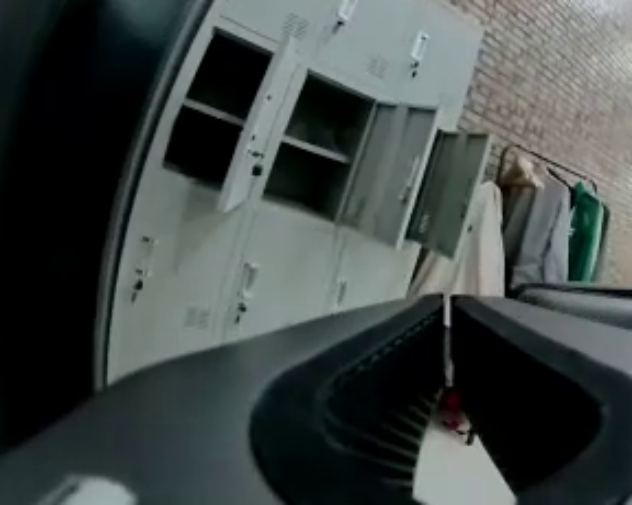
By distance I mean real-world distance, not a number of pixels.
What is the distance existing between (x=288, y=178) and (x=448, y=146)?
24.27 inches

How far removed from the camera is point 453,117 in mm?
1073

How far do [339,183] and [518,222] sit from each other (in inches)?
38.36

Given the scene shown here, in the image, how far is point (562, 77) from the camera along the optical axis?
5.310ft

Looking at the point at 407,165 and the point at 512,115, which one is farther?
the point at 512,115

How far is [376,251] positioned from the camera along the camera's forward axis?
1.150 metres

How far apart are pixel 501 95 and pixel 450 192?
3.532 ft

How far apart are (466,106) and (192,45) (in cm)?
136.3

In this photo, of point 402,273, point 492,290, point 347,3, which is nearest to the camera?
point 347,3

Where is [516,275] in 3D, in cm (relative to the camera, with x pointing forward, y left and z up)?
(146.4, -95.0, -16.6)

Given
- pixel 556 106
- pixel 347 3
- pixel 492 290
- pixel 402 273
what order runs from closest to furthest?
pixel 347 3 → pixel 402 273 → pixel 492 290 → pixel 556 106

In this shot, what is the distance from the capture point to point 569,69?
1.607m

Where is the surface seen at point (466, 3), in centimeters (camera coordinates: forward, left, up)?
(131.5, -73.4, 133.5)

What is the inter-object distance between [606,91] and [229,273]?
2.977 m

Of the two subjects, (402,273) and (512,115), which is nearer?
(402,273)

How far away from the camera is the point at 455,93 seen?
104.1 centimetres

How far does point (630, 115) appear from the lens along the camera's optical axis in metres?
1.937

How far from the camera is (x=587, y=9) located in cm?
148.0

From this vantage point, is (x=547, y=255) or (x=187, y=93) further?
(x=547, y=255)

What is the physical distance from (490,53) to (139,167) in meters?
1.766

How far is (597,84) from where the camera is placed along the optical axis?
1.724 m

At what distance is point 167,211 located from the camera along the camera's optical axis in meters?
0.967

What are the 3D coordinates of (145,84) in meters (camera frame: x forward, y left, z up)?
(0.690, 0.398, 0.331)
